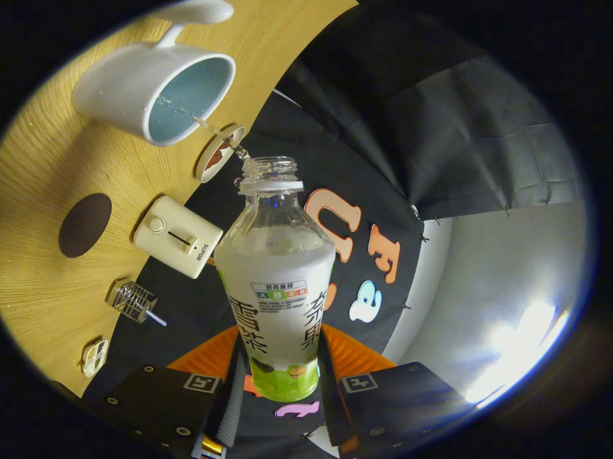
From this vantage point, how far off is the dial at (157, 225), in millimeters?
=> It's roughly 283mm from the lens.
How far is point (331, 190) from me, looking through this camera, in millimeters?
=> 916mm from the camera.
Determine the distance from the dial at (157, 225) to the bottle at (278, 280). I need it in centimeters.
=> Approximately 31.1cm.
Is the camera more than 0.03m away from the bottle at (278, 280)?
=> Yes
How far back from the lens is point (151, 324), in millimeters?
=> Roughly 429mm from the viewpoint.
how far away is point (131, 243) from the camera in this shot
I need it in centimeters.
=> It's roughly 28.4cm from the lens.
